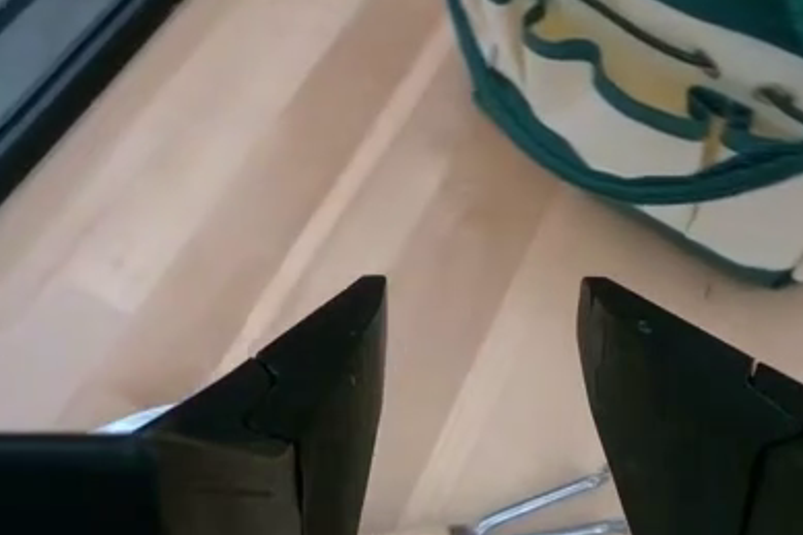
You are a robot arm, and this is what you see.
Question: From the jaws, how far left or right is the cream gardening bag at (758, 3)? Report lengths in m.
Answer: right by 0.070m

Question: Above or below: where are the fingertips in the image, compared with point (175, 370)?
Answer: above

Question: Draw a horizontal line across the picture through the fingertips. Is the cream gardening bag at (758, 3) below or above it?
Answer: above

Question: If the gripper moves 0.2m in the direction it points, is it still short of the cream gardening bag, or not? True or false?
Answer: false

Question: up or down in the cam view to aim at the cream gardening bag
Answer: up

